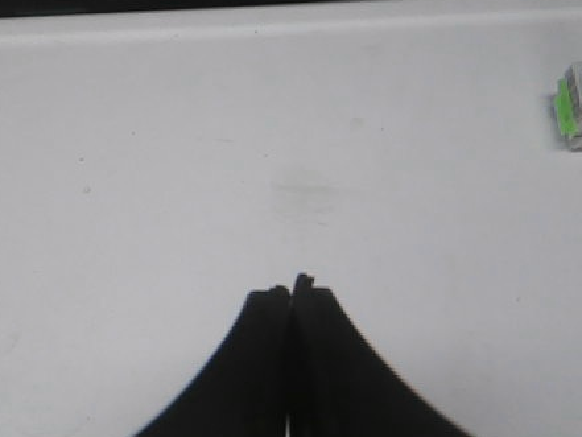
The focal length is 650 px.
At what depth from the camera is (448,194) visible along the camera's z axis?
38.0 cm

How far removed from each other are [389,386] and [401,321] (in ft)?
0.926

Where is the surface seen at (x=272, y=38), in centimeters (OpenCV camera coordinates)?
(-1.2, -11.4, 40.7)

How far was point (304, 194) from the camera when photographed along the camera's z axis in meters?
0.377

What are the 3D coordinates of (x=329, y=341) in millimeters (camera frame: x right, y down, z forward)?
(6, 18, 96)

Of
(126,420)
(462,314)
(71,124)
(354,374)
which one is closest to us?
(354,374)

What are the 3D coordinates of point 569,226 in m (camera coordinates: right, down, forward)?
(0.160, 0.004, 0.377)

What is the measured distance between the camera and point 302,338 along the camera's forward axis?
10.1 cm

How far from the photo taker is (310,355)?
9.2 cm

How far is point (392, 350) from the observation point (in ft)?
1.159

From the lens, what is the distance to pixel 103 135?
15.06 inches

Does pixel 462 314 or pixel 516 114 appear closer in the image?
pixel 462 314

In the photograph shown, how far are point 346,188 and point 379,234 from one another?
0.033 m

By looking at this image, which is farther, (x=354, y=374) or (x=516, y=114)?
(x=516, y=114)

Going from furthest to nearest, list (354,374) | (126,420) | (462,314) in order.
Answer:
1. (462,314)
2. (126,420)
3. (354,374)

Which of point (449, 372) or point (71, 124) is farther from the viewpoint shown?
point (71, 124)

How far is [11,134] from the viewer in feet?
1.247

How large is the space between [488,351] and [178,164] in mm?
203

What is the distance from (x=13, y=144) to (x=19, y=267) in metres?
0.074

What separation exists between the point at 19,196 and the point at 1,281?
49mm

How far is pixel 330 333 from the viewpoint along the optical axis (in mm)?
99

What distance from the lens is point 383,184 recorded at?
14.99 inches
